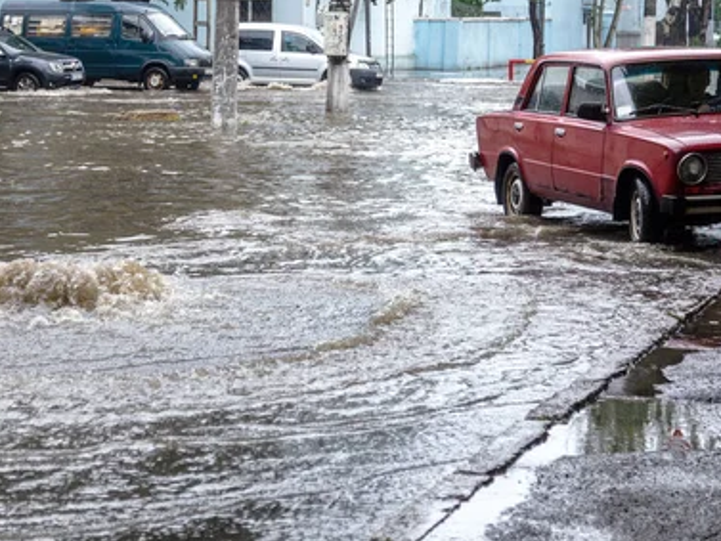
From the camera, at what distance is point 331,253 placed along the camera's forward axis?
13015 mm

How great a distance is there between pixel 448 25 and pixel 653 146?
1923 inches

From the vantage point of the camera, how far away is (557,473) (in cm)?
657

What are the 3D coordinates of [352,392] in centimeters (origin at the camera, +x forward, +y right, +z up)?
(809, -3, -53)

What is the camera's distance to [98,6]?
4433cm

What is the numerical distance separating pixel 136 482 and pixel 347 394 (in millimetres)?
1773

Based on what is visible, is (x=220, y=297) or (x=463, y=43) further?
(x=463, y=43)

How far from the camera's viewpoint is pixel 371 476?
6.56 m

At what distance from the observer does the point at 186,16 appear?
57224 millimetres

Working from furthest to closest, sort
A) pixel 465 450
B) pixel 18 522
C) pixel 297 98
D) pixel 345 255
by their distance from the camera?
pixel 297 98
pixel 345 255
pixel 465 450
pixel 18 522

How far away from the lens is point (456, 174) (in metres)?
20.1

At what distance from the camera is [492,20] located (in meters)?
63.5

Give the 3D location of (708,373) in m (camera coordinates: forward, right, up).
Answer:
(8.54, 1.60, -0.47)

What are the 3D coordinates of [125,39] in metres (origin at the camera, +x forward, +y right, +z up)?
(44.20, -5.64, 5.55)

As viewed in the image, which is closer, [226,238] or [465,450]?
[465,450]

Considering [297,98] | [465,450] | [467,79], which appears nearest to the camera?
[465,450]

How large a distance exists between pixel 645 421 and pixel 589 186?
6.47m

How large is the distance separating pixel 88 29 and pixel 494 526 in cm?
3986

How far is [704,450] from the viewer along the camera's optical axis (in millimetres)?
6982

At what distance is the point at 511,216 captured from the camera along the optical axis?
15.4 m

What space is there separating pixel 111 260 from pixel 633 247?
3773 millimetres

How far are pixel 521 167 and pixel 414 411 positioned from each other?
302 inches

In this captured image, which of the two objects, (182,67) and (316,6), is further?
(316,6)
